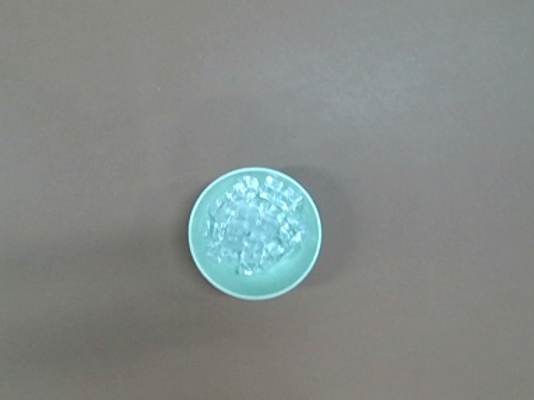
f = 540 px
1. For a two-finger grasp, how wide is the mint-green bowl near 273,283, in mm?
135 mm
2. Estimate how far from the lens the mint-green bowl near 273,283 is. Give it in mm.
573 mm
